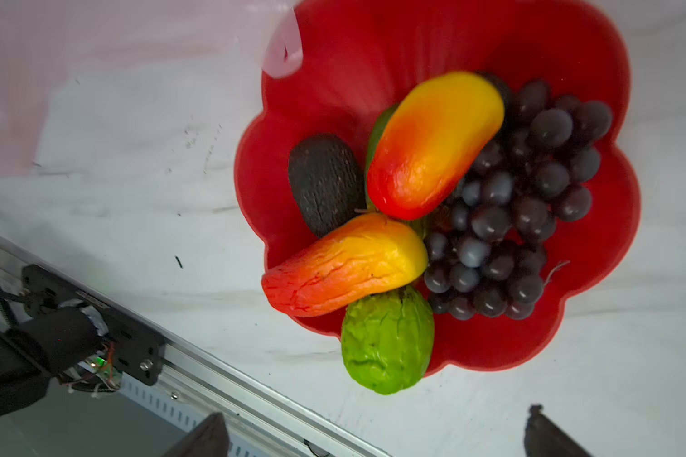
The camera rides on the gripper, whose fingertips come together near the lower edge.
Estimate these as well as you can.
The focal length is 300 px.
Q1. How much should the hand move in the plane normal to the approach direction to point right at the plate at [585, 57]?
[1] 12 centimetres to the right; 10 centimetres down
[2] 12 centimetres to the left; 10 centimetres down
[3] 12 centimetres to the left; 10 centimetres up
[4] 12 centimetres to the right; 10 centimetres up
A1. 4

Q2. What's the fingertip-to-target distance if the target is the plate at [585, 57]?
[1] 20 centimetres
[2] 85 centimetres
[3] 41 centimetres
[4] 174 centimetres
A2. 1

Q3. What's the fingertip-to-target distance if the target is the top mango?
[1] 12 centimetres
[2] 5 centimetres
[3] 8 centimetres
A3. 1

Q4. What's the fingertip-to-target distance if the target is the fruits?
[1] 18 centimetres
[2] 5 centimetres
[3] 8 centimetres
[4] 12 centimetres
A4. 4

